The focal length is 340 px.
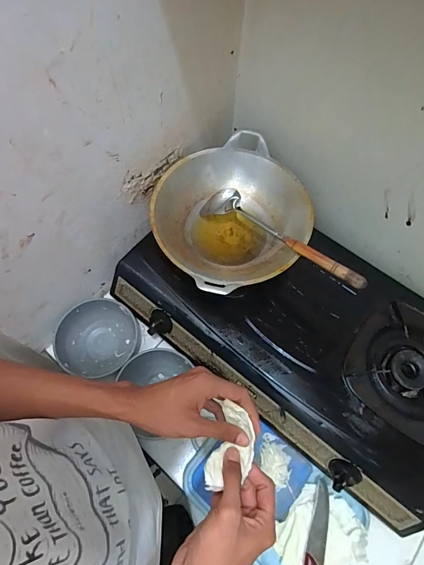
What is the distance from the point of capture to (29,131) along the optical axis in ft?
1.328

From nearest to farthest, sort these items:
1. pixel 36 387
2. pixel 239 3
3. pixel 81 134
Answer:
pixel 36 387
pixel 81 134
pixel 239 3

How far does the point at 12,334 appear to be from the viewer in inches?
24.33

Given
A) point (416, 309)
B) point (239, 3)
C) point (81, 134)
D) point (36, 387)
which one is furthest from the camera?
point (416, 309)

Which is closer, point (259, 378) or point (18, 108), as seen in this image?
point (18, 108)

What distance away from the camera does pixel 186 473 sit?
632 millimetres

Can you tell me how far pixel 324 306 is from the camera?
66.3cm

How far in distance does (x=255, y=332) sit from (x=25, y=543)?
462 millimetres

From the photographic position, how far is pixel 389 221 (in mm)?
672

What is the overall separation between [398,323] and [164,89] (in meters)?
0.581

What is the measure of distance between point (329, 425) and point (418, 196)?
1.387 ft

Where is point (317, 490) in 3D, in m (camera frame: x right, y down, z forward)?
(0.193, 0.381, 0.628)

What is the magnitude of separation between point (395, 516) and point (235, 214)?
61.2cm

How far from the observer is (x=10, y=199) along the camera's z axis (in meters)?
0.445

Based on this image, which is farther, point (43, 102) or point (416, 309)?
point (416, 309)

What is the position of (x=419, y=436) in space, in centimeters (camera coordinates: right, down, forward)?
(34.6, 25.7, 57.3)

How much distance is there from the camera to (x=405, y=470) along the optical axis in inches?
22.10

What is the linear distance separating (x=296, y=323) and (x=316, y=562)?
1.286 feet

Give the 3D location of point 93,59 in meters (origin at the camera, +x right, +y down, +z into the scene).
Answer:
(-0.143, -0.269, 0.414)

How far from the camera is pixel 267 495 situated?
382 millimetres

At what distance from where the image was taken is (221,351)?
637mm

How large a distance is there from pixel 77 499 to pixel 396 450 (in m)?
0.496

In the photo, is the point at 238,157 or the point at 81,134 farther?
the point at 238,157
